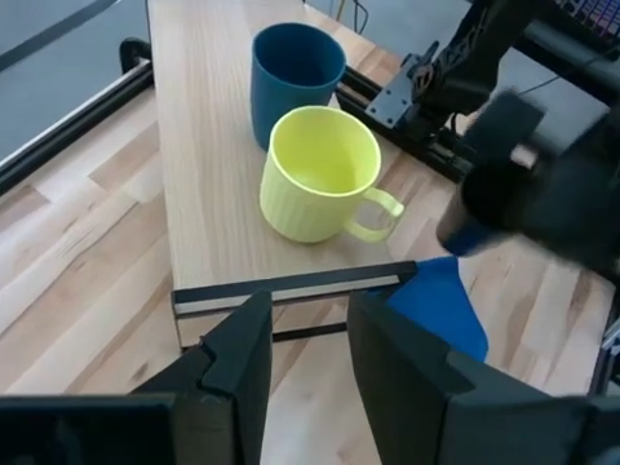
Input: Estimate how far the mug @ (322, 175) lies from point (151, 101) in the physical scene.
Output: 14.3 in
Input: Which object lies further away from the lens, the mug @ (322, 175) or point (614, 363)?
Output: point (614, 363)
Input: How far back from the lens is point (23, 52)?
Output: 64.7 in
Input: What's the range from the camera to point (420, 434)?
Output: 2.6 in
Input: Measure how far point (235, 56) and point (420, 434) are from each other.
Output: 19.2 in
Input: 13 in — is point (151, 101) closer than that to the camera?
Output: nope
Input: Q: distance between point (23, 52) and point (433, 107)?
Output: 71.5 in
